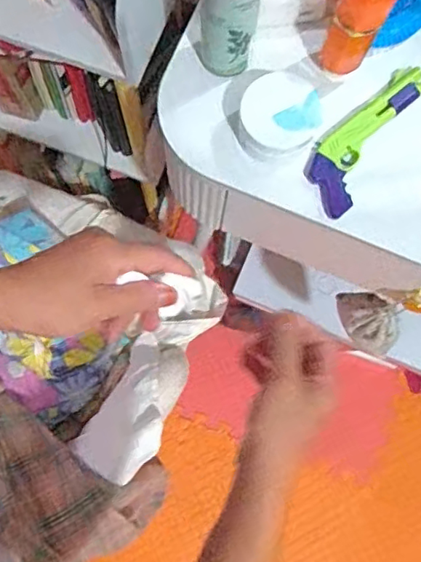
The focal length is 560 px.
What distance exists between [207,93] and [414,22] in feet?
0.775

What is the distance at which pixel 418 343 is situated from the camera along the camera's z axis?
1.127 metres

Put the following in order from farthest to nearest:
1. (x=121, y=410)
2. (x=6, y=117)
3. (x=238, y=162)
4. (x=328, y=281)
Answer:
(x=328, y=281) → (x=6, y=117) → (x=121, y=410) → (x=238, y=162)

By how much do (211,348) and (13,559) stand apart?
2.465ft

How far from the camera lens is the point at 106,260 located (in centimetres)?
35.2

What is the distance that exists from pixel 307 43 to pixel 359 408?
87.4 centimetres

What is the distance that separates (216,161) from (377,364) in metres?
0.853

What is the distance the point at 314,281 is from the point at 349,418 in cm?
35.1

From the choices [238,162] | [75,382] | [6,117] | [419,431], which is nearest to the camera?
[238,162]

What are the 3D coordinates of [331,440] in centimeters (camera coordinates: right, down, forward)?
(27.2, 35.7, 126.5)

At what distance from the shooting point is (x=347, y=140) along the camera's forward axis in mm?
576

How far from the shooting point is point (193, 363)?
4.219 ft

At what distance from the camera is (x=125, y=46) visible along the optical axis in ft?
1.912

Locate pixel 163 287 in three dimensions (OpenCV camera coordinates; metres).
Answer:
(-0.032, 0.005, 0.385)

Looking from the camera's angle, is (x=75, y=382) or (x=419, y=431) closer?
(x=75, y=382)

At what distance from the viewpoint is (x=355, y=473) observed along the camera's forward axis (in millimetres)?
1236

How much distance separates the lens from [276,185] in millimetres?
578

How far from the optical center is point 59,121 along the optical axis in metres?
0.945

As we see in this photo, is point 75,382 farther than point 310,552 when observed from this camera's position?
No

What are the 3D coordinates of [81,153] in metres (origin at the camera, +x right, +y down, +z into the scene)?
(-0.228, -0.223, 0.990)

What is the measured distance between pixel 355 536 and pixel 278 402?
3.239 feet

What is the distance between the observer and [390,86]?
1.944 feet

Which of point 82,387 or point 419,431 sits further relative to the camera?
point 419,431
